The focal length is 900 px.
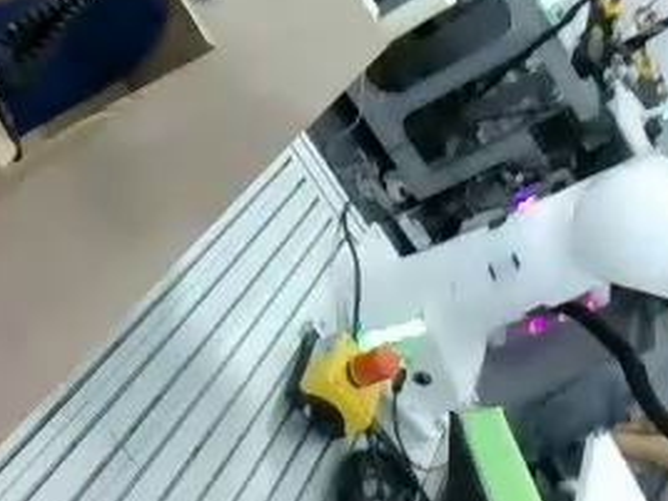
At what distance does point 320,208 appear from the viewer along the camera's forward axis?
1.06 meters

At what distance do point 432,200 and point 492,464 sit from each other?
9.075ft

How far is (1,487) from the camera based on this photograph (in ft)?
1.98

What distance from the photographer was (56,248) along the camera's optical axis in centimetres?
54.9

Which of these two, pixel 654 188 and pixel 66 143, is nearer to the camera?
pixel 66 143

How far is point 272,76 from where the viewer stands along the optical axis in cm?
84.5

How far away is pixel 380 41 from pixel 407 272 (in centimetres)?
29.4

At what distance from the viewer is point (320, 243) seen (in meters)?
1.03

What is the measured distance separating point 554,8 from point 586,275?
5.578 feet

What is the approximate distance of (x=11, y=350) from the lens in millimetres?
493

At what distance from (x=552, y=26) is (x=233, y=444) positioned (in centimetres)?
192.1

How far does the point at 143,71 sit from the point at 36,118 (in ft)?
0.41

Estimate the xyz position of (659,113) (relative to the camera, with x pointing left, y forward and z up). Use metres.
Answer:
(-1.022, 2.684, 0.408)

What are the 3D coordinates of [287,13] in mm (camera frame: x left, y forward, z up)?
(45, 918, 245)

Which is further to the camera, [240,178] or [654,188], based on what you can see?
[654,188]

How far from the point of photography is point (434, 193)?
2739 millimetres

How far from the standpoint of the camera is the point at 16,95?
47.7 cm

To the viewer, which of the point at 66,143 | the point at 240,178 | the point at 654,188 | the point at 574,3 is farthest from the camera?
the point at 574,3

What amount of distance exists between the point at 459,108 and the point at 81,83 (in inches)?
86.76

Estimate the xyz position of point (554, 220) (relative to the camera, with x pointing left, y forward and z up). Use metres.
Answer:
(-0.232, 0.930, 0.029)

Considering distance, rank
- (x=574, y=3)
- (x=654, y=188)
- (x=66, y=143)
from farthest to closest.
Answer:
(x=574, y=3), (x=654, y=188), (x=66, y=143)

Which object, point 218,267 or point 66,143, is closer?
point 66,143

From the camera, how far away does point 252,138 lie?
77.9cm
